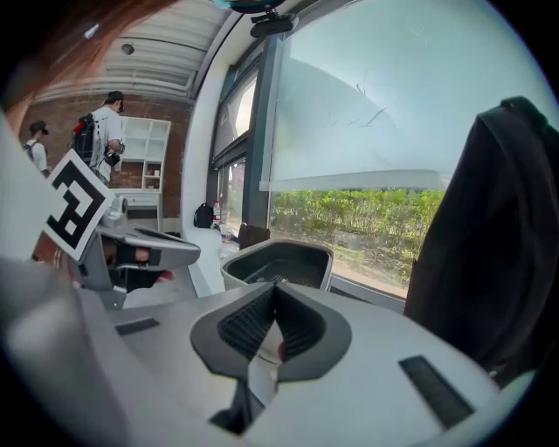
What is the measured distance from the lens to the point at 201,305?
0.063m

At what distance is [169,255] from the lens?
0.387 ft

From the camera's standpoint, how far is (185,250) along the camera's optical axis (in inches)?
5.31

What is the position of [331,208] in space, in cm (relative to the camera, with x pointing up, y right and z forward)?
(4.7, 19.5, 46.4)

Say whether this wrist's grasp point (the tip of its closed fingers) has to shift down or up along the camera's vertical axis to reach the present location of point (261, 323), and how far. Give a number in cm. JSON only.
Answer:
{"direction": "down", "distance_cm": 2.7}

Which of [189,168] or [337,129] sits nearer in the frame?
[337,129]

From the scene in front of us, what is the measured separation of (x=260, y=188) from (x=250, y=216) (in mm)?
156

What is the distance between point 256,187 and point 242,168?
43.6 cm

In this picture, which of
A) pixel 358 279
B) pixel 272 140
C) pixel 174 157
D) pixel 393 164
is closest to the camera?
pixel 393 164

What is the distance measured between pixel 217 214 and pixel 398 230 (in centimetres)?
131.4

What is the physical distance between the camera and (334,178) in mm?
421

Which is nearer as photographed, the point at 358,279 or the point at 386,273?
the point at 386,273

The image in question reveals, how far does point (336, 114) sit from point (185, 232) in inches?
52.12

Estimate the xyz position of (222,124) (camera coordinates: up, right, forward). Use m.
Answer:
(1.045, -0.606, 1.178)

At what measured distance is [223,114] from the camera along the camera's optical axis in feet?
3.807

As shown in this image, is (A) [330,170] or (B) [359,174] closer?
(B) [359,174]

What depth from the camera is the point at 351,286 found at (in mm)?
360

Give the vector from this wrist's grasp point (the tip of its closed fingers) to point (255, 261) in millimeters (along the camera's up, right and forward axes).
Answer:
(-40, -46, 187)

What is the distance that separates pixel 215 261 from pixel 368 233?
63.7 cm

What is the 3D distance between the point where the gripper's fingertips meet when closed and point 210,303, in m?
0.052

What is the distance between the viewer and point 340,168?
15.88 inches

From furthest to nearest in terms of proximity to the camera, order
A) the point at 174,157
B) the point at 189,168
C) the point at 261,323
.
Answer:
the point at 174,157, the point at 189,168, the point at 261,323

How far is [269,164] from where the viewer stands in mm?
665

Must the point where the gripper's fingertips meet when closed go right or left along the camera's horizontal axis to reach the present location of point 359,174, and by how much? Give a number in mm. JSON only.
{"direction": "right", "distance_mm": 258}

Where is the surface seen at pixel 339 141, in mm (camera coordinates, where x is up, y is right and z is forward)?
(276, 212, 396)

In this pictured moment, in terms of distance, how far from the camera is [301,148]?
0.517 meters

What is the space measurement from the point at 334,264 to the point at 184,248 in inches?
18.65
